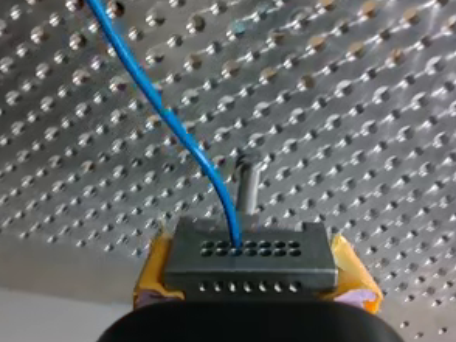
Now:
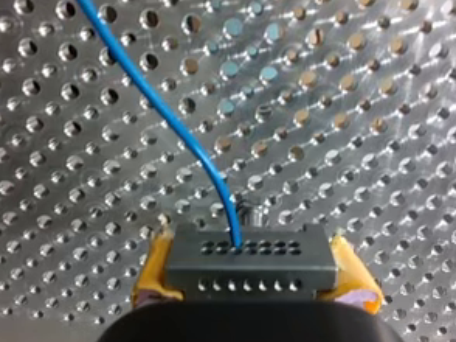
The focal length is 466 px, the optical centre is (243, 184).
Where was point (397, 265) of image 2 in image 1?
[386, 221]
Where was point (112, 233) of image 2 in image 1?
[120, 175]
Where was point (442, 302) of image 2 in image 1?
[424, 256]
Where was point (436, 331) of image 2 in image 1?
[415, 279]
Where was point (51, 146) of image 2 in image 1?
[61, 93]
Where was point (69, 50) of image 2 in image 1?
[76, 0]
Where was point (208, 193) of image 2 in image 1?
[211, 146]
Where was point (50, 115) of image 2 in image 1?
[59, 63]
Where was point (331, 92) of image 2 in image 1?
[337, 59]
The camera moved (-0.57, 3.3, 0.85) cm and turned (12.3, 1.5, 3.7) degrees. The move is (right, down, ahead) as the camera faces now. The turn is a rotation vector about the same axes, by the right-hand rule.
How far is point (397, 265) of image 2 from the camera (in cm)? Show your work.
In image 1: (386, 221)
Lens distortion: small
Corrected for the turn = (386, 221) rotated by (-12.3, -1.5, -3.7) degrees = (383, 315)
Disparity in y = 315 - 265 = 50 px
Pixels from centre = 315 - 184 = 131 px
Depth = (focal length · move down - pixels from centre · move ahead) / disparity = (466 · 3.3 - 131 · 0.85) / 50 = (1537.8 - 111.35) / 50 = 1426.45 / 50 = 28.5 cm
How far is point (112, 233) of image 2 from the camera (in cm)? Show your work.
In image 1: (120, 175)
Lens distortion: small
Corrected for the turn = (120, 175) rotated by (-12.3, -1.5, -3.7) degrees = (107, 285)
Disparity in y = 285 - 233 = 52 px
Pixels from centre = 285 - 184 = 101 px
Depth = (focal length · move down - pixels from centre · move ahead) / disparity = (466 · 3.3 - 101 · 0.85) / 52 = (1537.8 - 85.85) / 52 = 1451.95 / 52 = 27.9 cm
